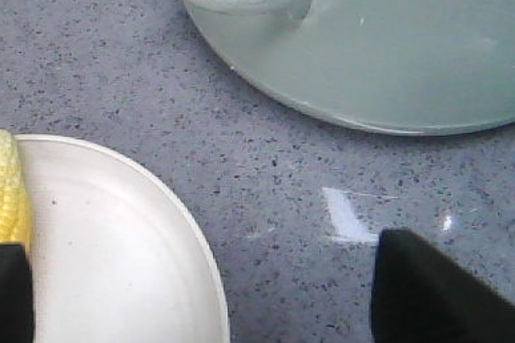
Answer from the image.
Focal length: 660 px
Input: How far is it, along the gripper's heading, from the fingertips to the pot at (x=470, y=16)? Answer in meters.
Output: That'd be 0.132 meters.
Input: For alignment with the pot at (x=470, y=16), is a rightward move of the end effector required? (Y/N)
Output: Y
